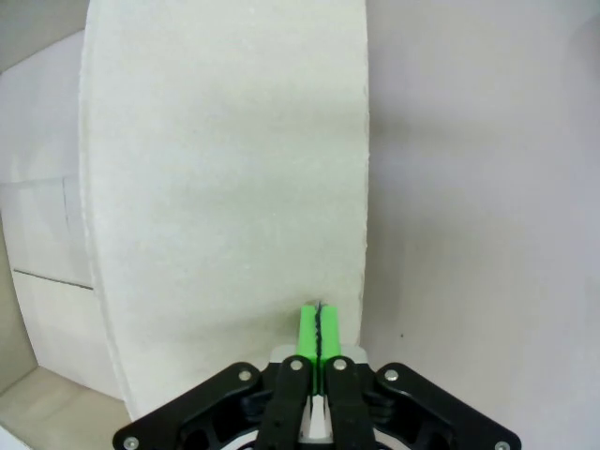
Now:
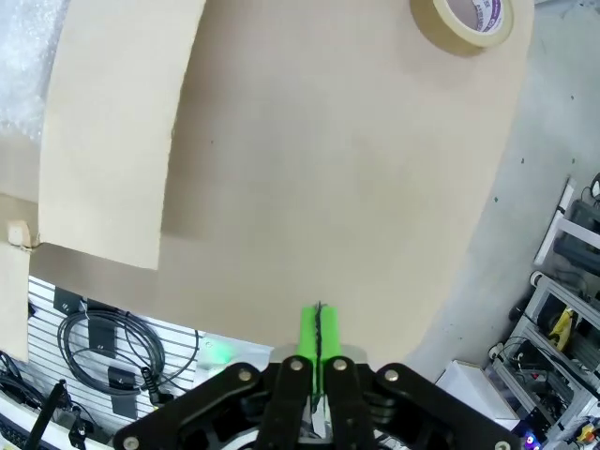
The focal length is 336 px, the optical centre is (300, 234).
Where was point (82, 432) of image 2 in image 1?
out of view
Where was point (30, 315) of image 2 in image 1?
out of view
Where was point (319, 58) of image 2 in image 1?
[542, 179]
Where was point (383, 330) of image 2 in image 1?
out of view
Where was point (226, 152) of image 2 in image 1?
[425, 347]
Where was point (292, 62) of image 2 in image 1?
[509, 193]
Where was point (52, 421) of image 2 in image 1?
out of view
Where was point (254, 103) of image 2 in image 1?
[462, 272]
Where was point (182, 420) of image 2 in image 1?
on the gripper
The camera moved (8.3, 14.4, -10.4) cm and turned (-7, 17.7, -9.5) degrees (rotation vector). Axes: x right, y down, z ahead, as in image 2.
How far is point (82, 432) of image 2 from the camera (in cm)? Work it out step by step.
Same point in image 1: out of view, so can't triangulate
Depth by eye ≈ 58.6 cm
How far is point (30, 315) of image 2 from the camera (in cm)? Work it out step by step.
Same point in image 1: out of view, so can't triangulate
Depth by eye ≈ 52.3 cm
